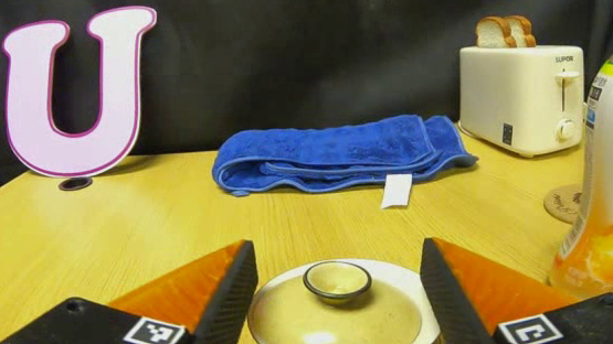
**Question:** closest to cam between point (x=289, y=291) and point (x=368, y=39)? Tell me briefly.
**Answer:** Going with point (x=289, y=291).

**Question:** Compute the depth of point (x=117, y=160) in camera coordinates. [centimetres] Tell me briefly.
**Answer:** It's 50.3cm away.

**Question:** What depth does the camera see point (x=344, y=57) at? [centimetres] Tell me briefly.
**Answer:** I'd say 57.9cm.

